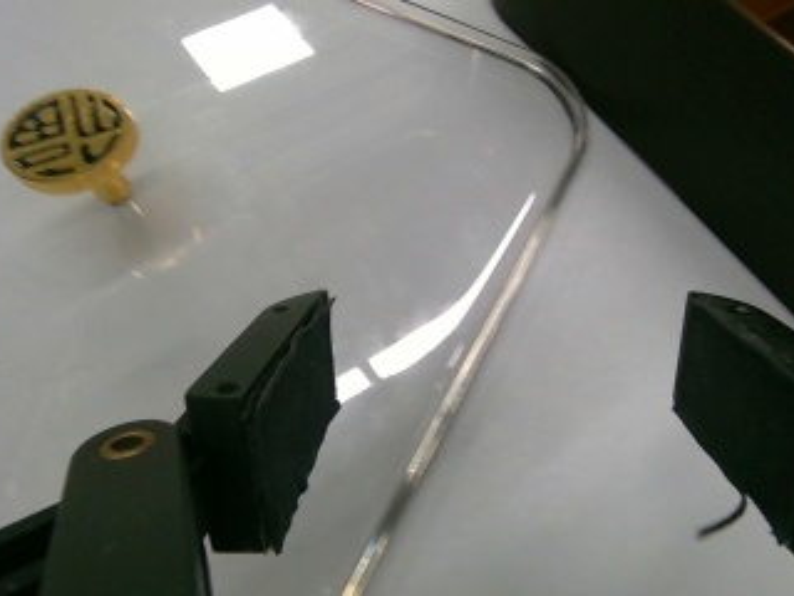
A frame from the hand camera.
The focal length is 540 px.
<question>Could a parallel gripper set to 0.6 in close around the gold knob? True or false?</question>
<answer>False</answer>
